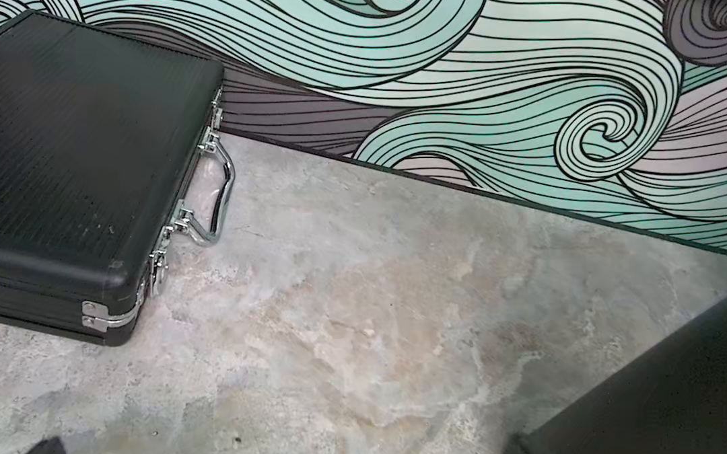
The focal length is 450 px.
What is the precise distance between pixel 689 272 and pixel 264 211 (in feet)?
1.561

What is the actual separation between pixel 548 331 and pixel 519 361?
5.4 centimetres

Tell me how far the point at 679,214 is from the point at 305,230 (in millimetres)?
501

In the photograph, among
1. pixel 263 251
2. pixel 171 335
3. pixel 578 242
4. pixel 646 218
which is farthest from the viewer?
pixel 646 218

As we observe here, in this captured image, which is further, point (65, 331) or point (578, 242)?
point (578, 242)

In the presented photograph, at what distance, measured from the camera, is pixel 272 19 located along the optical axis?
0.444m

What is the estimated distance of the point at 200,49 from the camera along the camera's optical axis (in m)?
0.454

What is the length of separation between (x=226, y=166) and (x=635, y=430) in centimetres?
34.4

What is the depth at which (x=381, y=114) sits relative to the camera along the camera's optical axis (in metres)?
0.521

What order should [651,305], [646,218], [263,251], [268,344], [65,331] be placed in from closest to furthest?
[65,331] < [268,344] < [263,251] < [651,305] < [646,218]

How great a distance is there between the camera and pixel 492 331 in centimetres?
40.0

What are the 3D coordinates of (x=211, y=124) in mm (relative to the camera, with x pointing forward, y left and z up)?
(415, 148, 93)

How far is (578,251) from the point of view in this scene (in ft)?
1.729

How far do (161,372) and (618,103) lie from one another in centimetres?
53.4

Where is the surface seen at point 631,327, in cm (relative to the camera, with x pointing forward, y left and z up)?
(46.6, -23.5, -8.2)

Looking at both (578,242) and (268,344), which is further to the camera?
(578,242)

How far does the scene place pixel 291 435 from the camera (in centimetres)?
27.8

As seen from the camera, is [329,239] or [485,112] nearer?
[329,239]

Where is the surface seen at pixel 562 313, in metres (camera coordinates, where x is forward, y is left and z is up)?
(0.446, -0.170, -0.070)

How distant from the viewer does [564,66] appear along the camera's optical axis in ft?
1.692

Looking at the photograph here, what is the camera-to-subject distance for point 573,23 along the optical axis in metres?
0.487

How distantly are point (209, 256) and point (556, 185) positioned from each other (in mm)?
442

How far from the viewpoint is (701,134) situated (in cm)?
58.3
